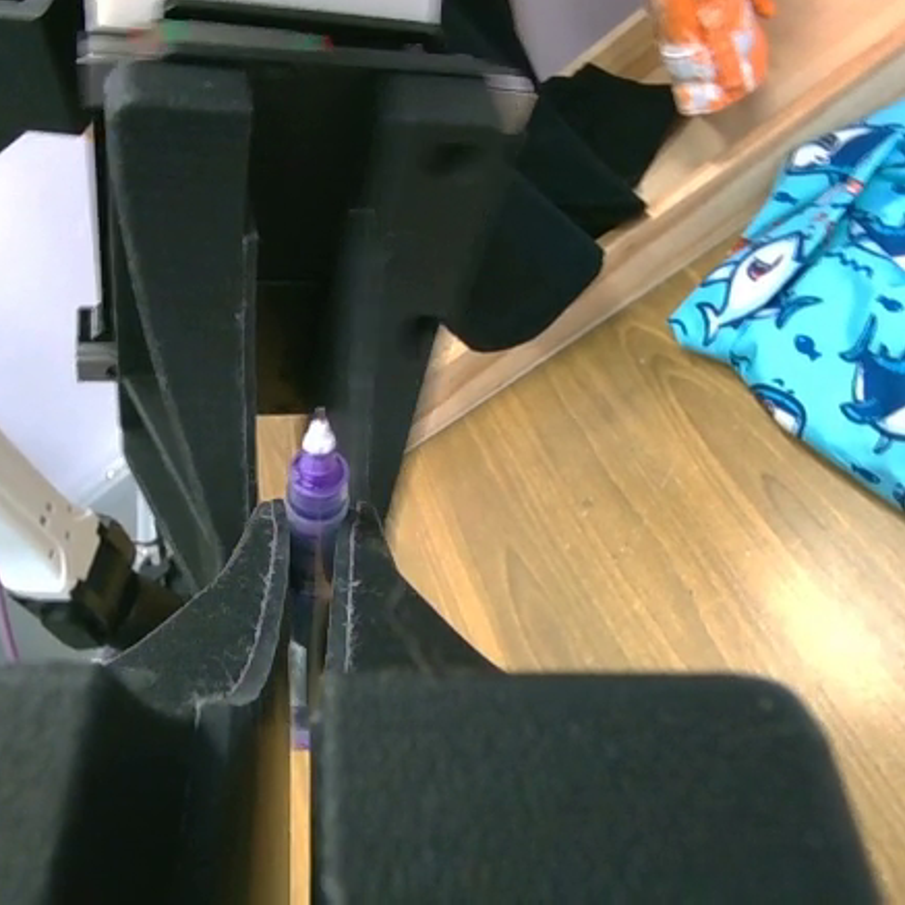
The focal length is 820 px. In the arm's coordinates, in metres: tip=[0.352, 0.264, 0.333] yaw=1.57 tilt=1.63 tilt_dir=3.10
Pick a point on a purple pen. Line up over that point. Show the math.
Purple pen: pixel (319, 475)
Where the gripper would land: (794, 886)
Offset right in the picture ≈ 0.016 m, after correcting for the viewing angle (in raw pixels, the point is left of the landing spot)
Offset up in the picture ≈ -0.011 m, after correcting for the viewing angle (in raw pixels, the point is above the landing spot)
Picture right, in the arm's axes = (cos(yaw), sin(yaw)) = (cos(1.57), sin(1.57)) = (0.001, 1.000)
Picture up, in the arm's axes = (-sin(yaw), cos(yaw)) = (-1.000, 0.001)
Move = offset right × picture right + offset up × picture up = 0.016 × (0.001, 1.000) + (-0.011) × (-1.000, 0.001) = (0.011, 0.016) m
New position = tip + move = (0.352, 0.264) + (0.011, 0.016) = (0.363, 0.280) m
Distance to move = √(0.011² + 0.016²) = 0.019 m
Lined up to begin with (within 0.02 m)? 0.019 < 0.02, so yes
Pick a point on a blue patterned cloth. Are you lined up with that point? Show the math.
Blue patterned cloth: pixel (858, 309)
Where the gripper would land: (794, 886)
Offset right in the picture ≈ 0.133 m
Offset up in the picture ≈ 0.234 m
Picture right, in the arm's axes = (cos(yaw), sin(yaw)) = (cos(1.57), sin(1.57)) = (0.001, 1.000)
Picture up, in the arm's axes = (-sin(yaw), cos(yaw)) = (-1.000, 0.001)
Move = offset right × picture right + offset up × picture up = 0.133 × (0.001, 1.000) + 0.234 × (-1.000, 0.001) = (-0.234, 0.133) m
New position = tip + move = (0.352, 0.264) + (-0.234, 0.133) = (0.118, 0.397) m
Distance to move = √((-0.234)² + 0.133²) = 0.269 m
Lined up (within 0.02 m)? 0.269 ≥ 0.02, so no
